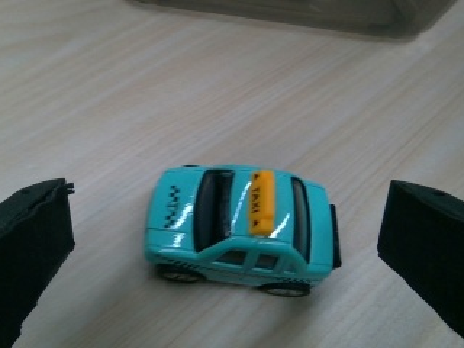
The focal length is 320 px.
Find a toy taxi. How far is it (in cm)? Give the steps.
Position in the image: (241, 226)
Endpoints: (146, 214), (339, 241)
Apparent size = √((339 - 146)² + (241 - 214)²) = 195 px
Actual size ≈ 6.7 cm
Distance from the camera = focal length · actual size / apparent size = 320 · 6.7 / 195 = 11.0 cm
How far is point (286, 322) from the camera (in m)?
0.112
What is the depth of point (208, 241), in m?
0.101
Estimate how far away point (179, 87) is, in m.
0.162
